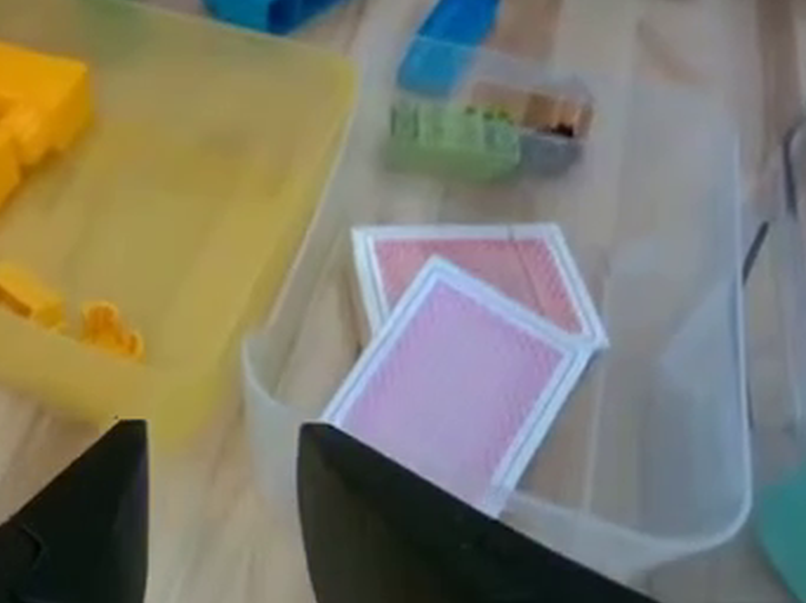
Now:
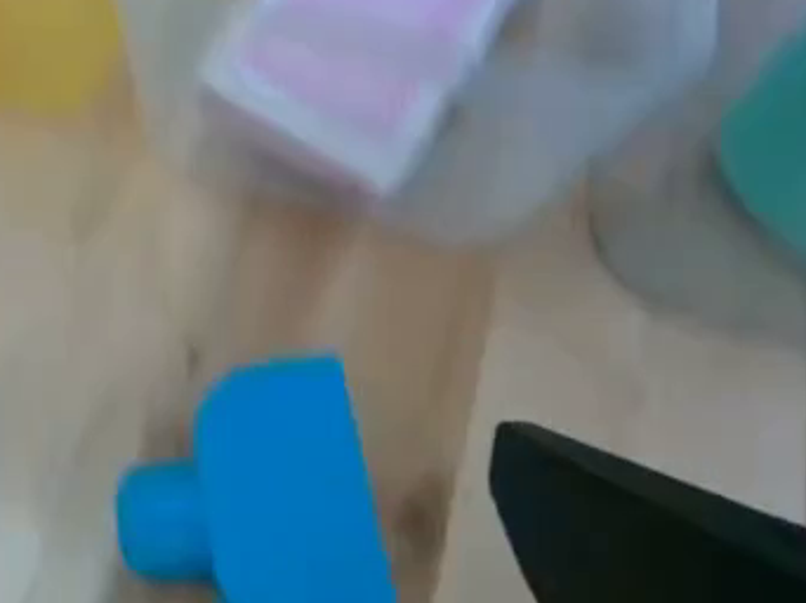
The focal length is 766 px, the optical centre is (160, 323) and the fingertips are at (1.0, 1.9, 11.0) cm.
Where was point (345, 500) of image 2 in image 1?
out of view
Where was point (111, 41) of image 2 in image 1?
[218, 399]
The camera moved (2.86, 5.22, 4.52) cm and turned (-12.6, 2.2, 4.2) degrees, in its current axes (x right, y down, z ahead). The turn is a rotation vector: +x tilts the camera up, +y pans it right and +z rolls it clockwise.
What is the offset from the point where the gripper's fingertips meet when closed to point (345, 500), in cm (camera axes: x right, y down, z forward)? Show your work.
Match in image 1: out of view, so can't triangulate
Depth ≈ 16.7 cm
Right of the camera = (x − centre x) × depth ÷ focal length = (345 − 160) × 16.7 ÷ 766 = 4.0 cm
Down from the camera = (y − centre y) × depth ÷ focal length = (500 − 323) × 16.7 ÷ 766 = 3.9 cm
From the fingertips = (right, down, depth) − fingertips = (4.0, 3.9, 16.7) − (1.0, 1.9, 11.0) = (3.0, 2.0, 5.7) cm
Would the fingertips close on that exact spot? no
